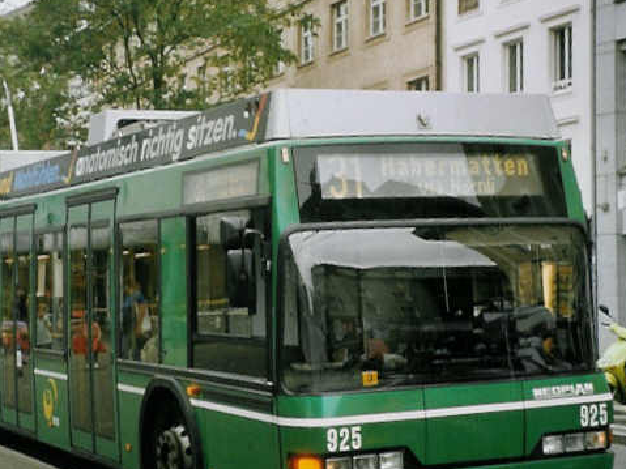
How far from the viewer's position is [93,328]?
11.7 meters

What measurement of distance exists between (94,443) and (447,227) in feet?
14.5

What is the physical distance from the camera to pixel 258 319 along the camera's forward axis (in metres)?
8.56

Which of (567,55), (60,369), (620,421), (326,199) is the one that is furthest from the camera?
(567,55)

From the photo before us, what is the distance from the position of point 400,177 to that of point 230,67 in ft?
94.3

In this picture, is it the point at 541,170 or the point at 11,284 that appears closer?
the point at 541,170

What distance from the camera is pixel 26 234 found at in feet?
45.3

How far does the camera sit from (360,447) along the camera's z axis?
8216 millimetres

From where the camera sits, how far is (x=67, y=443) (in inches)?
497

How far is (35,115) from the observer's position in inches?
1329

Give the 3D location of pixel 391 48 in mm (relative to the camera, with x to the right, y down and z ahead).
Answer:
(1935, -4586, 36898)

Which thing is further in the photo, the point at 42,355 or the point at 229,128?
the point at 42,355

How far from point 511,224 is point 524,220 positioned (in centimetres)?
11

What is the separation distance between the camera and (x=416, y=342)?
8.41 metres

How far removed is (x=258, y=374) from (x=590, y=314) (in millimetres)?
2031

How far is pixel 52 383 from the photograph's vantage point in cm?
1295

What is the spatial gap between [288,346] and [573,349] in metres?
1.80

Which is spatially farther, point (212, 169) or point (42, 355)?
point (42, 355)

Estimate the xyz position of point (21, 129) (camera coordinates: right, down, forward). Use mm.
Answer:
(-6882, -2470, 34977)

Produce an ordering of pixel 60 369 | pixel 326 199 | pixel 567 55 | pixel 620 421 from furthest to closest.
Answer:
pixel 567 55 > pixel 620 421 > pixel 60 369 > pixel 326 199

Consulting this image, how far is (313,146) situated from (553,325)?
178 centimetres

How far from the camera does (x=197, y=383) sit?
9.56 meters

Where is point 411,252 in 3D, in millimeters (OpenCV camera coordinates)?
(555, 104, 8469)
